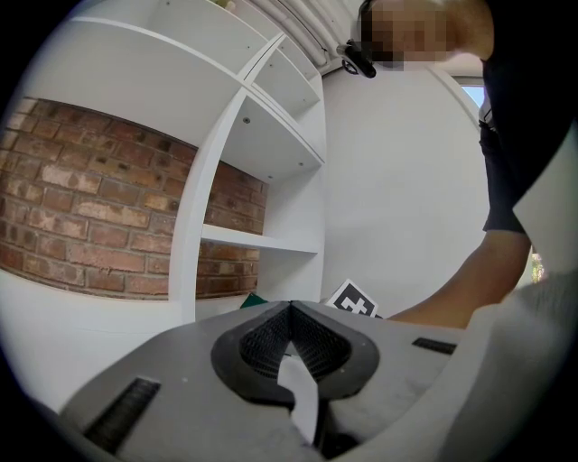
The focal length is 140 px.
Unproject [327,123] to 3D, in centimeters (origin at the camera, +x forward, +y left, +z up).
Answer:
(89.5, -29.7, 86.2)

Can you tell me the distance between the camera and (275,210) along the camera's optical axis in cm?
47.5

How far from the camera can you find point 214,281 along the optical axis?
17.27 inches

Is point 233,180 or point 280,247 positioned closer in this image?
point 280,247

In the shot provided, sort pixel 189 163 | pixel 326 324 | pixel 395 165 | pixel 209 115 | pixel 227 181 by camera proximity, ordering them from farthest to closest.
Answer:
pixel 395 165
pixel 227 181
pixel 189 163
pixel 209 115
pixel 326 324

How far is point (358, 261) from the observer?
0.61 metres

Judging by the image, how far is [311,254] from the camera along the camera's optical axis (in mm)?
344

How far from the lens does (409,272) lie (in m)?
0.46

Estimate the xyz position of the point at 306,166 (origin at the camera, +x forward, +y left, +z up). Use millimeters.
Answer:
(387, -50, 197)

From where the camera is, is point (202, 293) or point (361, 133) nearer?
point (202, 293)

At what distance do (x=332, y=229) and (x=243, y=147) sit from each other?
1.906ft

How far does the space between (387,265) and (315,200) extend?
457 mm

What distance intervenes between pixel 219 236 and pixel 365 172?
0.78m

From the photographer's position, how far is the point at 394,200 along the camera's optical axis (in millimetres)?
548

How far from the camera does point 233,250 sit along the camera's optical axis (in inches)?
19.87

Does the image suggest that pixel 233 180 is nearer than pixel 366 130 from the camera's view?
Yes

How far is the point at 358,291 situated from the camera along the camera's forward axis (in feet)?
0.63

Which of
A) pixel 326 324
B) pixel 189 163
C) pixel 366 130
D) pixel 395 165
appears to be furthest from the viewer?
pixel 366 130

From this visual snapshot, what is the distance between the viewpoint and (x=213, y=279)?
43.6cm

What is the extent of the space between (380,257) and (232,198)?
2.252 ft

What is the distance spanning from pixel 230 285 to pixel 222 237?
1.367 feet

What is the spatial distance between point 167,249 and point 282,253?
0.36 m

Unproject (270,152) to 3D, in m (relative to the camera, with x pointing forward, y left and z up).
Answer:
(0.337, 0.053, 0.216)
